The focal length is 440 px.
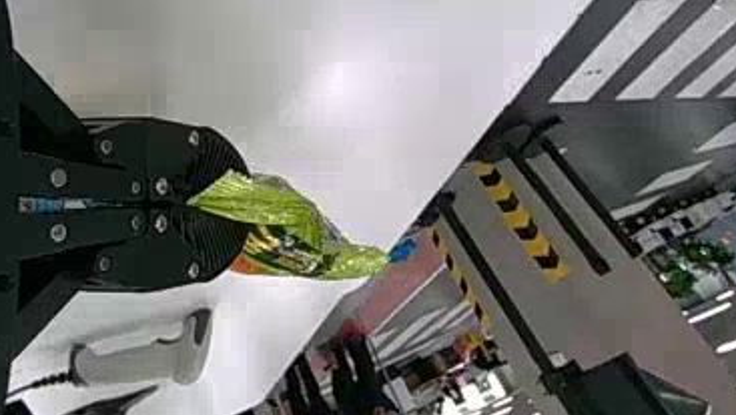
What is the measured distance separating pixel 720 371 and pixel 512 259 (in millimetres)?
1288

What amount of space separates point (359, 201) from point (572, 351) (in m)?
2.149

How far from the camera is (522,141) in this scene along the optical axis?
2502 millimetres

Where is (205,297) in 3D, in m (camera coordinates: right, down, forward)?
(-0.235, 0.131, 0.639)

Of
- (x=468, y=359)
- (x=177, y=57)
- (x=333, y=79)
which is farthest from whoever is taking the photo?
(x=468, y=359)

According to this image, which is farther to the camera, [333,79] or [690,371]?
[690,371]

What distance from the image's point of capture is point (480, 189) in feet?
8.534

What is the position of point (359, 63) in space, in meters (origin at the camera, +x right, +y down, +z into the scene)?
(-0.006, -0.116, 0.348)

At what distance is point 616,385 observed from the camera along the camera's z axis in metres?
1.416

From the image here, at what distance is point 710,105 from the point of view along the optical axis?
391.5 centimetres

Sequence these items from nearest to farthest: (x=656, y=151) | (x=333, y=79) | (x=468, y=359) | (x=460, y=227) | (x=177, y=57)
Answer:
1. (x=177, y=57)
2. (x=333, y=79)
3. (x=460, y=227)
4. (x=656, y=151)
5. (x=468, y=359)

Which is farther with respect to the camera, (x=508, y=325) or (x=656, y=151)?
(x=656, y=151)

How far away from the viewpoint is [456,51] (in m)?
0.386

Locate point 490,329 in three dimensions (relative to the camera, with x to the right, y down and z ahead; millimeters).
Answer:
(761, 761, 2677)

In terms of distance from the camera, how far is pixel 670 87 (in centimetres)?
299.9

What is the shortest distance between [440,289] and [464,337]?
6.194m

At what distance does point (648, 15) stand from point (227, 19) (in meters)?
2.400

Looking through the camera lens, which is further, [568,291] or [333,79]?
[568,291]

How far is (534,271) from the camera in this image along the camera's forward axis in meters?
2.361

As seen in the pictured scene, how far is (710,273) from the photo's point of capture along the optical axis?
8.797 m

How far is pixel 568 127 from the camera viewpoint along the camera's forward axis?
276.7 centimetres

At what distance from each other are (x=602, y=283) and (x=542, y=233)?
44.0 centimetres

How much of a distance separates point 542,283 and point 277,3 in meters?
2.354
